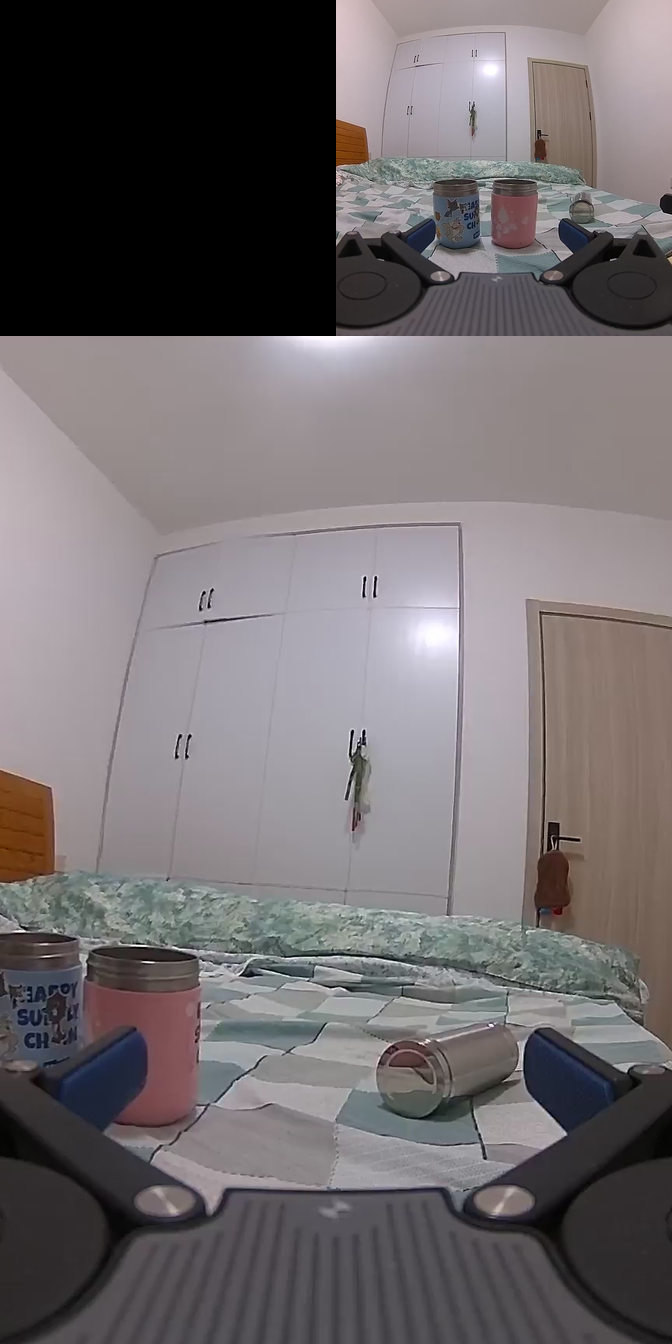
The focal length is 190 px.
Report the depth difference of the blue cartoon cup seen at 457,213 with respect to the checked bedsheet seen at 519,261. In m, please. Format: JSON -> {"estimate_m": 0.05}
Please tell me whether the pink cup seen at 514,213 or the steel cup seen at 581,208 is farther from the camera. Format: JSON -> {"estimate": "steel cup"}
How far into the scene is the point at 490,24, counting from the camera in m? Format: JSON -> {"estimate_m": 2.35}
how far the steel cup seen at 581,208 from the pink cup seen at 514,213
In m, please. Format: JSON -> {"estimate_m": 0.22}
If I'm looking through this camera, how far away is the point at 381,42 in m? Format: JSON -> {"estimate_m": 1.88}
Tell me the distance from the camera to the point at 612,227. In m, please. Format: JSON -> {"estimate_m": 0.37}
